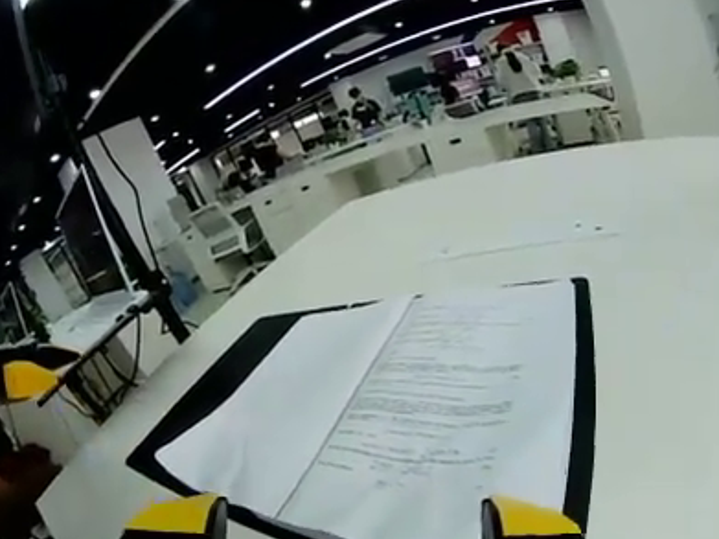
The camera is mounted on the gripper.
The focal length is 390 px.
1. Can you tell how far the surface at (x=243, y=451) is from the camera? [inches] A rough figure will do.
approx. 12 in
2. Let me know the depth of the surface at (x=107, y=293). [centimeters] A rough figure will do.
approx. 64 cm
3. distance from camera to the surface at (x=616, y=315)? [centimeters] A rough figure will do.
approx. 30 cm
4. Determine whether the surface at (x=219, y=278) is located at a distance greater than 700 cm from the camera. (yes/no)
no
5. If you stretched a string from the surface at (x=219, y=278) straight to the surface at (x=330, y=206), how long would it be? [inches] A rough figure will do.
approx. 58 in
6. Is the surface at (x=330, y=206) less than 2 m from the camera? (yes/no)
no
